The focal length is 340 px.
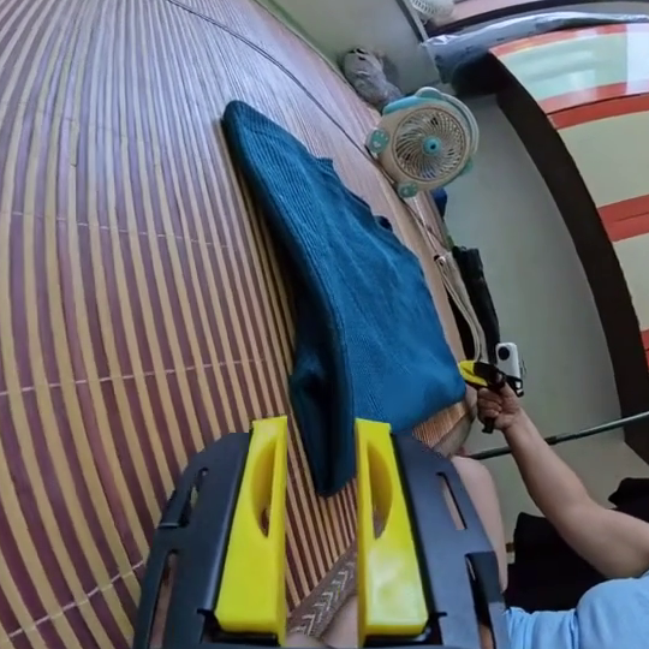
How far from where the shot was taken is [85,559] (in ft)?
0.36

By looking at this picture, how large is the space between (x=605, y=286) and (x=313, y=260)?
2.17 metres

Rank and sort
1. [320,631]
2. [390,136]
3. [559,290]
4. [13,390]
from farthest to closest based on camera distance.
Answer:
[559,290], [390,136], [320,631], [13,390]

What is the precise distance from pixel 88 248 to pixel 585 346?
2531mm

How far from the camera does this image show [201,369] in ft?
0.75

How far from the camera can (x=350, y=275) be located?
0.49 m

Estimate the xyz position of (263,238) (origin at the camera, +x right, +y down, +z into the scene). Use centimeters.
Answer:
(-6.3, -9.2, 35.8)

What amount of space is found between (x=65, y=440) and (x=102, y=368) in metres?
0.05

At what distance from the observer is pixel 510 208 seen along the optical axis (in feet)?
7.26

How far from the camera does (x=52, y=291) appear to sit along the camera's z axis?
155 mm

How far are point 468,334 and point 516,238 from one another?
1.21 meters

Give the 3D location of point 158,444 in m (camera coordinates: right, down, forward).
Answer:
(-0.102, 0.067, 0.180)

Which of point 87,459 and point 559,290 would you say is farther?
point 559,290

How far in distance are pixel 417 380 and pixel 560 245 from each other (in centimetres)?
216.2

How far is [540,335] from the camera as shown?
6.756 ft

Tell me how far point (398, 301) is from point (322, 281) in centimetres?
41.8

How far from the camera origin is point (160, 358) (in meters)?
0.21

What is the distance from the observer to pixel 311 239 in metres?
0.35

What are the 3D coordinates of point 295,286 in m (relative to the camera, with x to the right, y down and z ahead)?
(-0.030, -0.040, 0.357)

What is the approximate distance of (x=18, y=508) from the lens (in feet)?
0.32

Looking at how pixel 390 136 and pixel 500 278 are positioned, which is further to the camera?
pixel 500 278

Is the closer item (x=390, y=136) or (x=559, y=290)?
(x=390, y=136)

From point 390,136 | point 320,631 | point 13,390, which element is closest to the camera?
point 13,390
